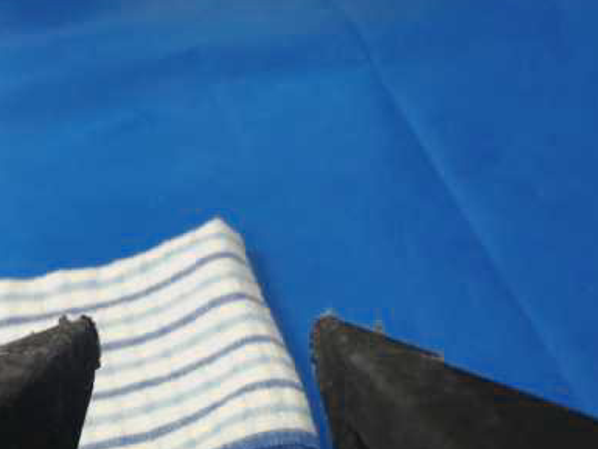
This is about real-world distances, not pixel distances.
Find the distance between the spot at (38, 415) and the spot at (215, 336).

0.321 m.

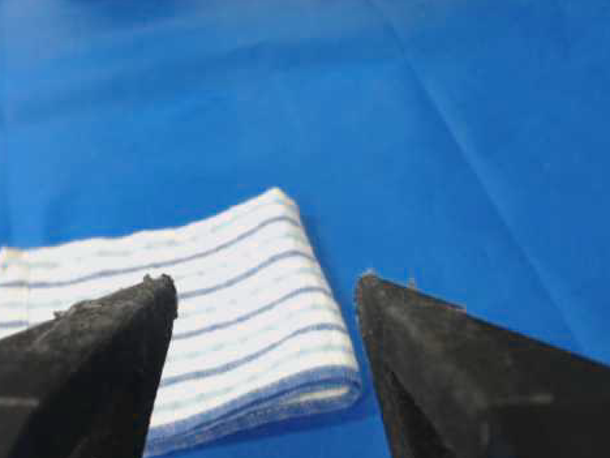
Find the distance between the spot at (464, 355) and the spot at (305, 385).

0.291 m.

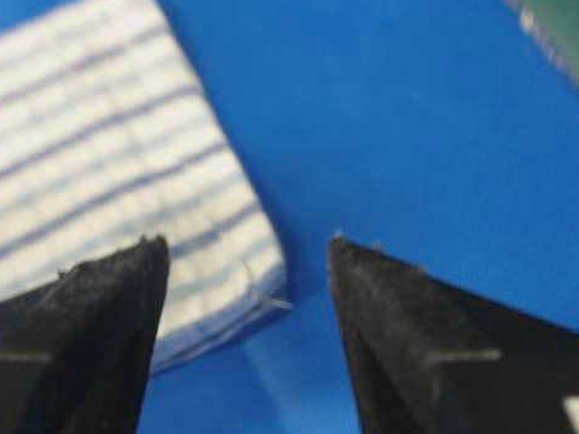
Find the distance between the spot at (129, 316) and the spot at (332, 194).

0.180 m.

